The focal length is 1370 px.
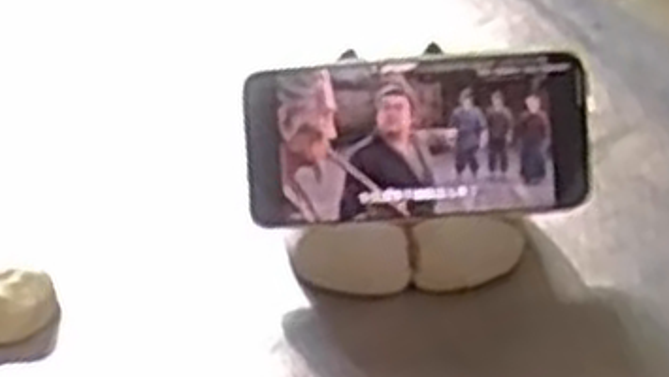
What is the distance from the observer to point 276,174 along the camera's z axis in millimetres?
619

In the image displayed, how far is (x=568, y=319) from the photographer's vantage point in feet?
2.01

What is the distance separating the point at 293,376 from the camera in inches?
23.01

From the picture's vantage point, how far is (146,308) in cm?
63.0

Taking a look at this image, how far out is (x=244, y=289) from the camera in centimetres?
63.3

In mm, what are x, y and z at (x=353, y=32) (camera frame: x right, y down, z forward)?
(12, -98, 872)

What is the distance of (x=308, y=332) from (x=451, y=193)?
91 mm

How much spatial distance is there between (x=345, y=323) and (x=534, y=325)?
0.08m

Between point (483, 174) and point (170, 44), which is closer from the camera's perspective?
point (483, 174)

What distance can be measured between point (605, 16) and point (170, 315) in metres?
0.35

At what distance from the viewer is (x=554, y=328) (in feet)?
1.99

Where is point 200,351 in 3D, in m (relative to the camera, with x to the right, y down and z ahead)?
(-0.059, 0.072, 0.598)

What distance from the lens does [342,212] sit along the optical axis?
0.62m

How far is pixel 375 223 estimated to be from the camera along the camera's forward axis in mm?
618

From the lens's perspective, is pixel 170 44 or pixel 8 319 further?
pixel 170 44

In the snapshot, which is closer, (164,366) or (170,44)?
(164,366)

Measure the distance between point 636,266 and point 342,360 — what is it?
15.0 cm

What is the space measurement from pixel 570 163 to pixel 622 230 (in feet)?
0.18

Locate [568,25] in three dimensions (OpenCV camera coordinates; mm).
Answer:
(138, -97, 826)

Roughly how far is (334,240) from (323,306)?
3.0cm

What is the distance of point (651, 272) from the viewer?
25.20 inches
